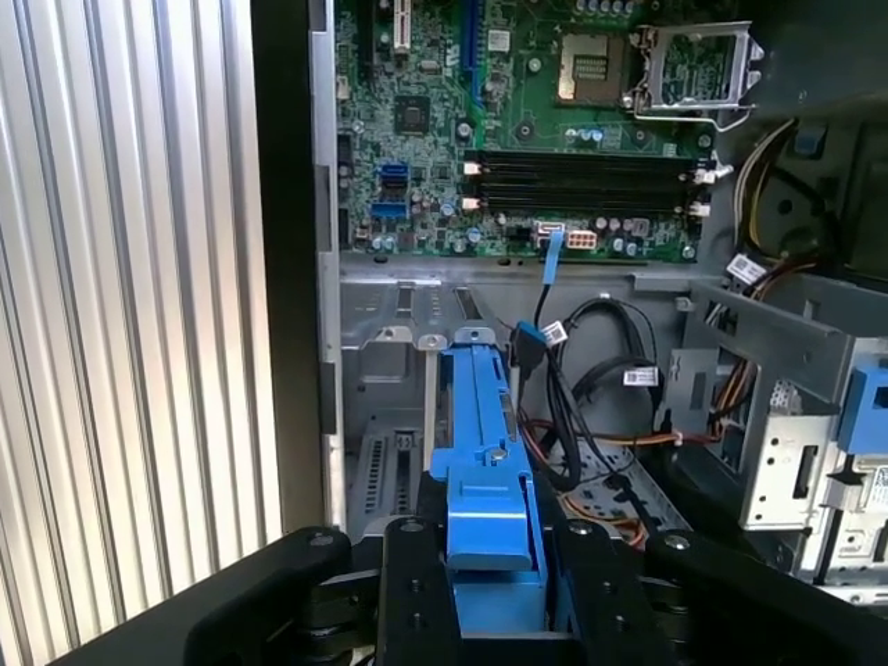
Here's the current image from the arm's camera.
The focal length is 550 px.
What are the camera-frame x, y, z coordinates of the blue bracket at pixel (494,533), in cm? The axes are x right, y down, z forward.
1.1, 4.1, 11.7

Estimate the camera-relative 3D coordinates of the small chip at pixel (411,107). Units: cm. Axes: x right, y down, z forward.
-2.1, -14.3, 33.7

